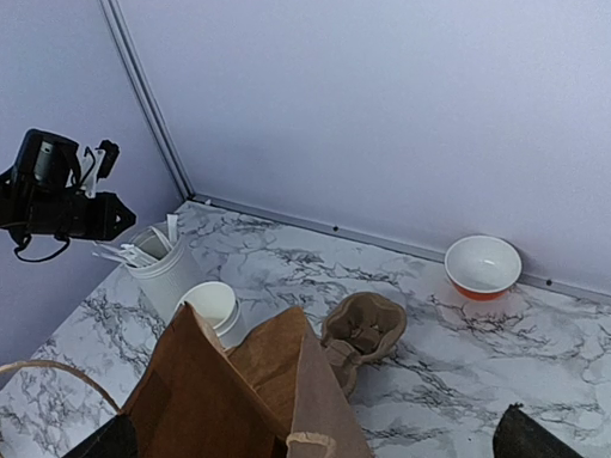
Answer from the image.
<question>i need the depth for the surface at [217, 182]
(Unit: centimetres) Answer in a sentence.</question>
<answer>Measured from the camera, the surface at [217, 182] is 94.9 cm away.</answer>
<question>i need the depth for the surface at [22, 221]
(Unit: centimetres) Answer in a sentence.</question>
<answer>From where the picture was taken, the surface at [22, 221] is about 42.7 cm away.</answer>
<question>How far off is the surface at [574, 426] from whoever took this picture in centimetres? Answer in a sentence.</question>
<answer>The surface at [574, 426] has a depth from the camera of 39.9 cm.</answer>
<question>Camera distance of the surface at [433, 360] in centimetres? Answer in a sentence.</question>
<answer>The surface at [433, 360] appears at a camera distance of 53.2 cm.</answer>
